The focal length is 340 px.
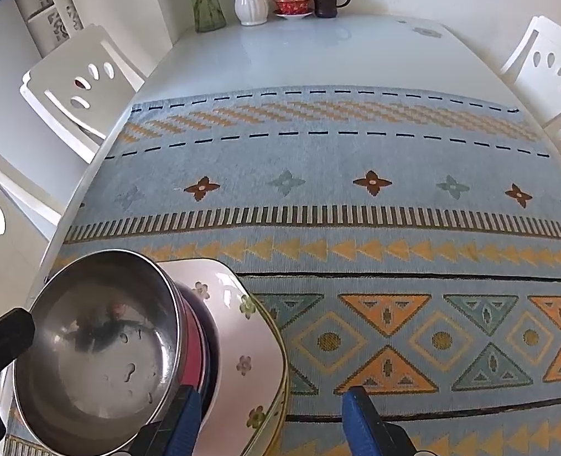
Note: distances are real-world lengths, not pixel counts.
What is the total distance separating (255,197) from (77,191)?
0.278 meters

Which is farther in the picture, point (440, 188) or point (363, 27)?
point (363, 27)

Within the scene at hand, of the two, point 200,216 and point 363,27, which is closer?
point 200,216

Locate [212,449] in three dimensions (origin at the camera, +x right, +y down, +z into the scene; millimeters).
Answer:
(-43, 139, 180)

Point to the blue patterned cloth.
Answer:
[375, 225]

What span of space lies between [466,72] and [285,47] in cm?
39.3

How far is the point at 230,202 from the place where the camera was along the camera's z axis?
1.248 ft

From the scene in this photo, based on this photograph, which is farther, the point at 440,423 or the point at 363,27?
the point at 363,27

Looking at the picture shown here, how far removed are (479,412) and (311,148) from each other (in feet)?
1.151

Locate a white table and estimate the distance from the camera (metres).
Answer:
(320, 48), 0.683 metres

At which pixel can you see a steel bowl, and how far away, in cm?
[99, 352], 17.1 cm

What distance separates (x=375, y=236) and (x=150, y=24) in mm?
858

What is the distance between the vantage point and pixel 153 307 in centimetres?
17.2

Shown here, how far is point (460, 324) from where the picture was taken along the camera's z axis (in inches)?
10.32

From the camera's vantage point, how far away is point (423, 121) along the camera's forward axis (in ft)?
1.525

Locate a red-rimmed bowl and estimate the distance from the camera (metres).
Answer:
(194,341), 0.155 metres

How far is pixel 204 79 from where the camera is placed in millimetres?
623

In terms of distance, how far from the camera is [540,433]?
0.187m

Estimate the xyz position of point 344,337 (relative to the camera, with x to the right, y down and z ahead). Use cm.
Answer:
(5.4, 8.8, 26.6)

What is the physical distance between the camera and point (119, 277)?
0.582 ft

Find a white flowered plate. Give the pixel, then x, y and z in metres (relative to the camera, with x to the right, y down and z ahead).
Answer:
[248, 358], at (-0.022, 0.091, 0.226)

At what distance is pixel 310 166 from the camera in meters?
0.407
